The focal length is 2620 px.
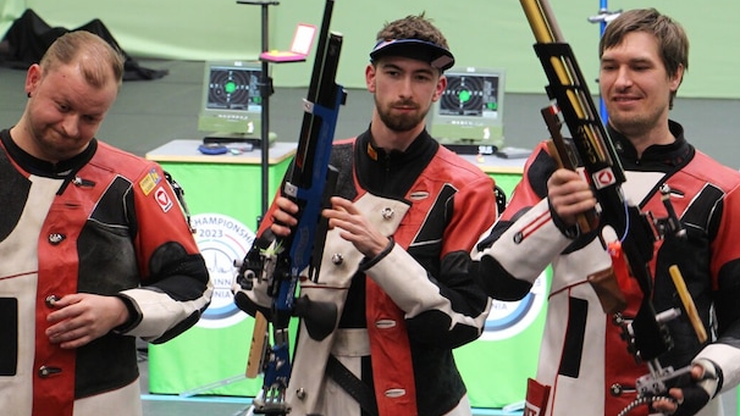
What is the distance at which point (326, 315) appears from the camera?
6051 millimetres

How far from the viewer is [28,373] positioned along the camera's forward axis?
580 cm

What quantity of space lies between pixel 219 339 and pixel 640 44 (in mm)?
5893

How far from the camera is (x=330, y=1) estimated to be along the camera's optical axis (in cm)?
563

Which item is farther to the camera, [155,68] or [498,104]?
[155,68]

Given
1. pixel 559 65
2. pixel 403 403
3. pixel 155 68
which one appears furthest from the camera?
pixel 155 68

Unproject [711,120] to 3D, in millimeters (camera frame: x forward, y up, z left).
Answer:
(21568, 722, -2805)

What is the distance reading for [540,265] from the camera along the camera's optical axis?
219 inches

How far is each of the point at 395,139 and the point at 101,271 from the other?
846mm

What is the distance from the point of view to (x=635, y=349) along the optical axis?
17.7 ft

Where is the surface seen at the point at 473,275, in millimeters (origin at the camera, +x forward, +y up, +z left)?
(6077, -156, -239)

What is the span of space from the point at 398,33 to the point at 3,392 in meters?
1.31

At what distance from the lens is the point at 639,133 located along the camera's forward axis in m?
5.78

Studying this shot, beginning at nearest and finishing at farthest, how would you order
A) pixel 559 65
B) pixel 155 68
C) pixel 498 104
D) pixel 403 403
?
pixel 559 65
pixel 403 403
pixel 498 104
pixel 155 68

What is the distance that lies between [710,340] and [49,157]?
1551mm

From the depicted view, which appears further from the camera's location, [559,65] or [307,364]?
[307,364]

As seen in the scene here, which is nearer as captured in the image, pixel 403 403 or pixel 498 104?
pixel 403 403

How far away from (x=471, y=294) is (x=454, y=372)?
1.06 ft

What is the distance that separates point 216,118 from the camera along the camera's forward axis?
12407mm

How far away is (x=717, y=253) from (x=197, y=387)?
6164 millimetres

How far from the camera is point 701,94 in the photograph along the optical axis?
23.2 meters

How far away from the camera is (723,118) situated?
71.1 ft

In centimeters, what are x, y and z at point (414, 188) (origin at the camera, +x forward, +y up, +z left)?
(636, 5, -11)
